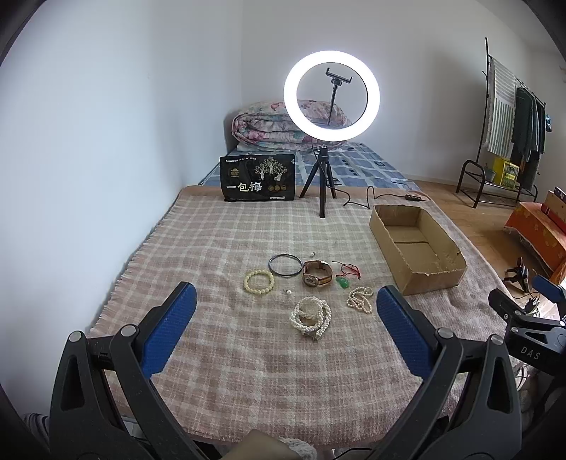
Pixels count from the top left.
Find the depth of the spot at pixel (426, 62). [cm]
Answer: Approximately 122.8 cm.
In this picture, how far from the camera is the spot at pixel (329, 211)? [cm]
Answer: It's 63.9 cm away.
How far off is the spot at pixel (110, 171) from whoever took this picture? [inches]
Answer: Its depth is about 14.2 in.
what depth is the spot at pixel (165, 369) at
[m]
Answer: Roughly 0.236 m.
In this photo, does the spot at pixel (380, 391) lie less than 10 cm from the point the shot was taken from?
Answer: no
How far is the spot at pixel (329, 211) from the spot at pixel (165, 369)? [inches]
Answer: approx 22.5 in
